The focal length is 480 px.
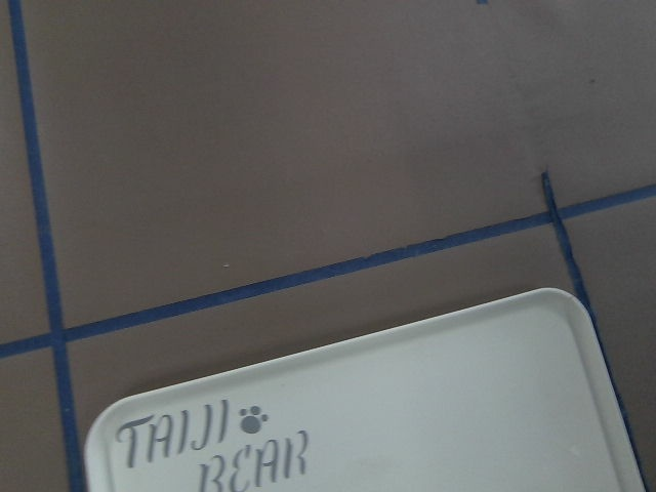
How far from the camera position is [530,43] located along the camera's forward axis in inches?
17.50

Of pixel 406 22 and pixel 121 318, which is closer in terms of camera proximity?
pixel 121 318

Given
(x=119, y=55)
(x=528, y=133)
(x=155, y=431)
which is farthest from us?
(x=528, y=133)

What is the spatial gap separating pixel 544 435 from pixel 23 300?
39.6cm

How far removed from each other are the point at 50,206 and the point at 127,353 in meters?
0.123

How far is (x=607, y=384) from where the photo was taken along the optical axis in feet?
1.246

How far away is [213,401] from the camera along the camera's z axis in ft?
1.102

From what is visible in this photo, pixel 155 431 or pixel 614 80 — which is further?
pixel 614 80

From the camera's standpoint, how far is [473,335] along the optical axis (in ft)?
1.223

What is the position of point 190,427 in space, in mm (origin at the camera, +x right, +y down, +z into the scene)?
(-96, 124, 330)

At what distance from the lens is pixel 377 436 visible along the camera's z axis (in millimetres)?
347

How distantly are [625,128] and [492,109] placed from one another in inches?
5.17

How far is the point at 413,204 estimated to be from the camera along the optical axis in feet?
1.289

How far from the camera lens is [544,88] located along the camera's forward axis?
0.436 metres

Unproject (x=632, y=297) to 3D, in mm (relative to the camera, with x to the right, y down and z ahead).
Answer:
(259, 42, 405)

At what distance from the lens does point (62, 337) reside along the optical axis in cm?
33.2

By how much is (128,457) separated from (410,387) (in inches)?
7.98

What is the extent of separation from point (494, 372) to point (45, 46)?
0.437 meters

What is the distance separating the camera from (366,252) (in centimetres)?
37.8

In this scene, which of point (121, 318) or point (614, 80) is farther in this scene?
point (614, 80)

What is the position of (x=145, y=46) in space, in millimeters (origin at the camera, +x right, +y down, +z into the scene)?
(-150, -165, 389)

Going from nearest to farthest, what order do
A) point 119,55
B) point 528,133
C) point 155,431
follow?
1. point 155,431
2. point 119,55
3. point 528,133

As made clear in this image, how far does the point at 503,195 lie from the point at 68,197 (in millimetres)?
347
